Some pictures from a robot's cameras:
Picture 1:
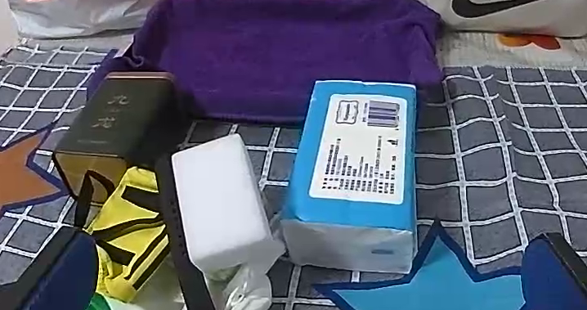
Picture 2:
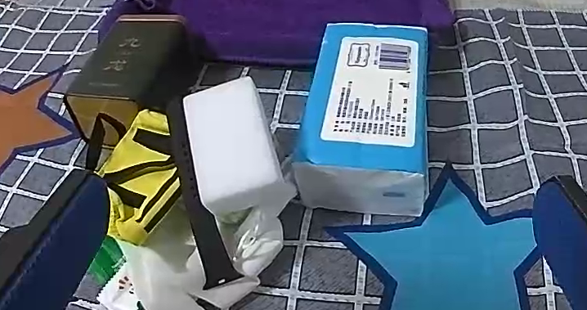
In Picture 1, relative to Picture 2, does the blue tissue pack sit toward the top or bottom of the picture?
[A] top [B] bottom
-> [B]
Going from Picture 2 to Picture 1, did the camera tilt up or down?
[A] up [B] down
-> [A]
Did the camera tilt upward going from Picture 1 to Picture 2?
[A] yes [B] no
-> [B]
